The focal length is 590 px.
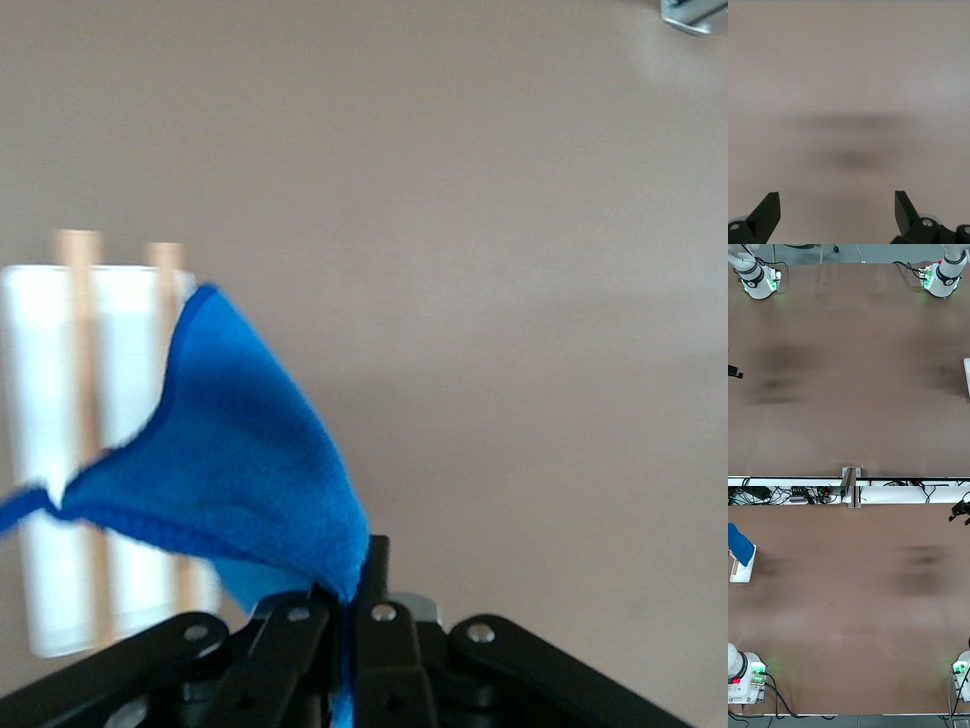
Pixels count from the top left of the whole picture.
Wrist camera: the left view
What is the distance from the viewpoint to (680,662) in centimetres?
65.2

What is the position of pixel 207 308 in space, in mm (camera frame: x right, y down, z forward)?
(-58, -20, 221)

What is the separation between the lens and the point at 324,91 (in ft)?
1.51

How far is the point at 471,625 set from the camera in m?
0.11

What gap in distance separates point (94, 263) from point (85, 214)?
0.102 feet

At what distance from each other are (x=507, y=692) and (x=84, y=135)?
15.93 inches

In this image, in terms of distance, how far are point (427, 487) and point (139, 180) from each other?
32.0cm

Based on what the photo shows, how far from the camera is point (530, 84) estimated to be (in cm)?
55.4

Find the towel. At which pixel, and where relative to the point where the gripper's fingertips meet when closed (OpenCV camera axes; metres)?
(228, 457), offset (-0.041, -0.034, 0.026)

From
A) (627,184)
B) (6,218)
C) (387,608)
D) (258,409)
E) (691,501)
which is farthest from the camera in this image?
(691,501)

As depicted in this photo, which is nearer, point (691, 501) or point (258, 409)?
point (258, 409)

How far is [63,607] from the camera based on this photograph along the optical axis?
37.1 cm

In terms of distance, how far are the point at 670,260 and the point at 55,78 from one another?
0.61 meters

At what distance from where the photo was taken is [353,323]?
0.47 m

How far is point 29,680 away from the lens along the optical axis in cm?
36.6

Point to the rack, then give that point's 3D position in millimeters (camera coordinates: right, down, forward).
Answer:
(40, 427), at (-197, 38, 365)

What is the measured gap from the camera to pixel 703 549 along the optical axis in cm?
67.2

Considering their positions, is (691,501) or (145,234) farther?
(691,501)

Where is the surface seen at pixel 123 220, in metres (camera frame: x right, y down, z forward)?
(-0.158, -0.094, 0.393)
